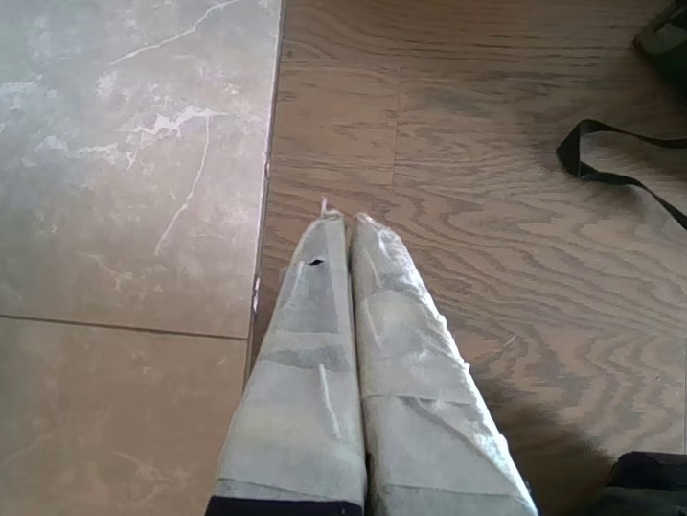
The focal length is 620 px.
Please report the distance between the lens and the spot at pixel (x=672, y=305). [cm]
64.5 cm
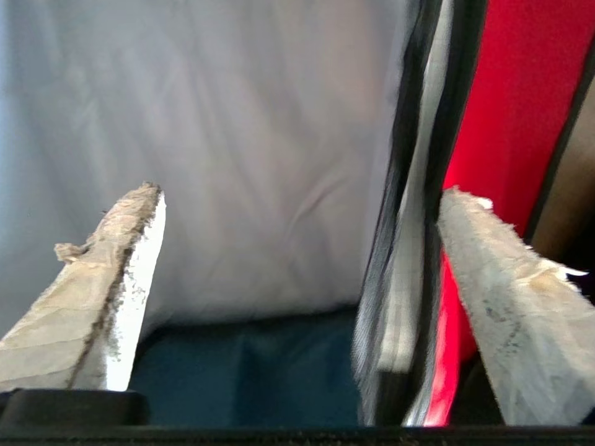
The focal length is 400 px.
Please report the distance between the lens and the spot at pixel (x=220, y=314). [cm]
29.6 cm
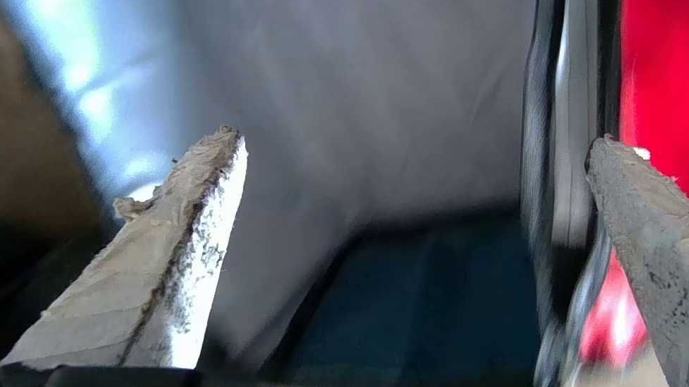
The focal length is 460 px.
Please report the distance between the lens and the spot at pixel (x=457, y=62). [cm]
27.7 cm
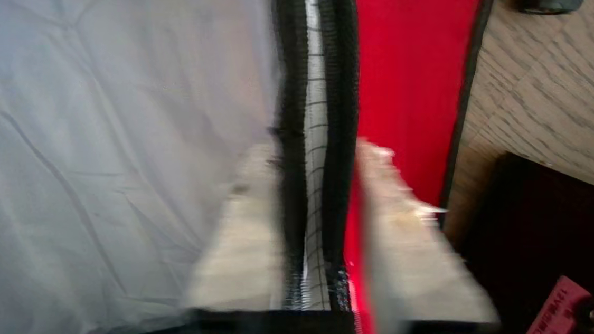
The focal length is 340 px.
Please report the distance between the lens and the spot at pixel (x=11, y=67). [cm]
18.3 cm
